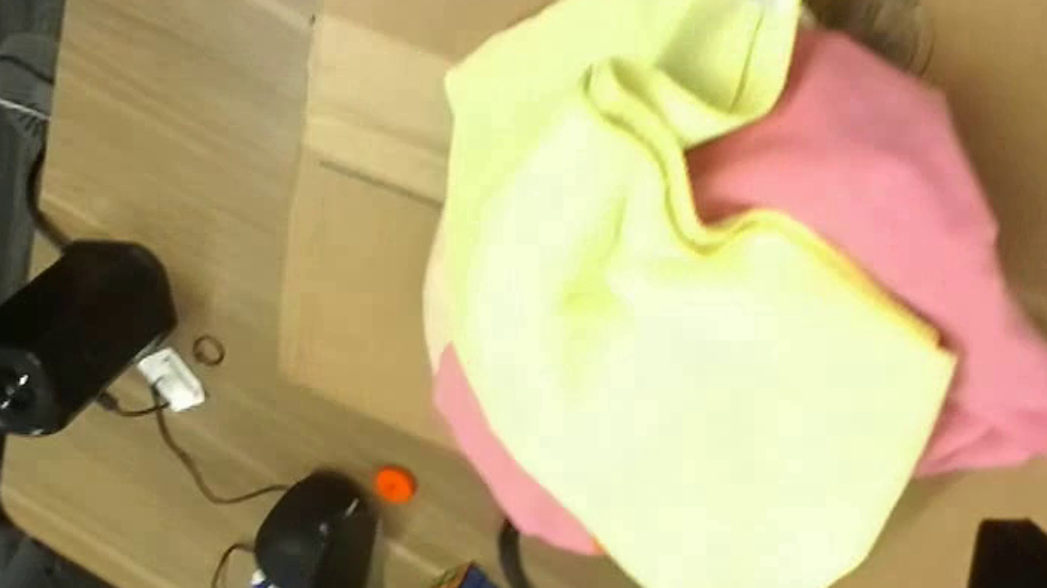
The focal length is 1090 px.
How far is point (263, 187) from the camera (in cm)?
90.3
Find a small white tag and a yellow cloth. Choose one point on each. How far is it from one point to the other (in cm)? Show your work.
Small white tag: pixel (172, 379), depth ~ 107.9 cm
Yellow cloth: pixel (710, 382), depth ~ 42.3 cm
Offset across the image ~ 38.7 cm
Depth offset = 107.9 - 42.3 = 65.6 cm
Total distance = sqrt(offset across the image**2 + depth offset**2) = sqrt(38.7**2 + 65.6**2) = 76.2 cm
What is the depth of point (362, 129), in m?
0.520
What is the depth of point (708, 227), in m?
0.397
